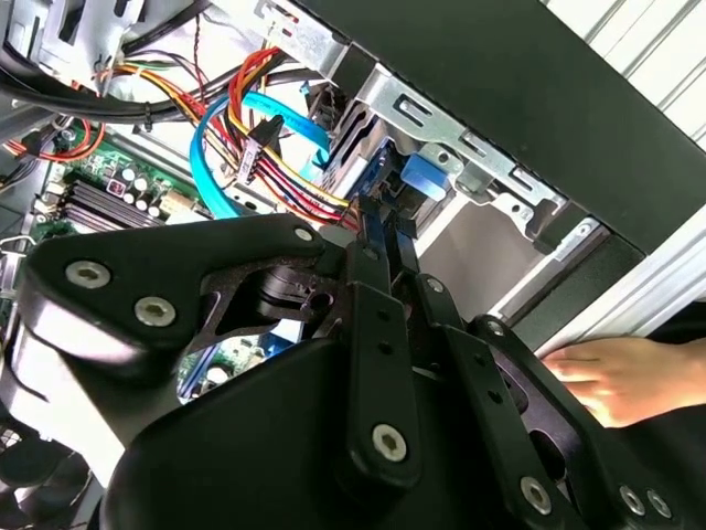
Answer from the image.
**Could you estimate how far the point at (357,425) is from the camera?
A: 3.2 centimetres
B: 6.4 centimetres
C: 1.6 centimetres
D: 12.8 centimetres**
B

**Could you estimate how far the point at (374,311) is from the camera?
A: 9.2 centimetres
B: 14.1 centimetres**
A

**Could you estimate how far the point at (331,256) is from the camera?
A: 5.4 centimetres
B: 11.8 centimetres
C: 7.9 centimetres
D: 3.6 centimetres**
B

**Could you estimate how far the point at (591,377) is from the camera?
A: 69.0 centimetres
B: 39.1 centimetres**
B

**Could you estimate how far the point at (64,490) is from the camera?
A: 11.3 centimetres
B: 19.1 centimetres
C: 32.1 centimetres
D: 54.1 centimetres**
C

**Could you estimate how far the point at (502,490) is from the camera?
A: 20.2 centimetres
B: 11.5 centimetres
C: 6.6 centimetres**
C

**i need the depth for the point at (244,248)
A: 19.2 centimetres
B: 9.5 centimetres**
B

**Quick check: how far is the point at (331,256) from the point at (591,377)?
A: 18.9 centimetres
B: 36.8 centimetres**
B

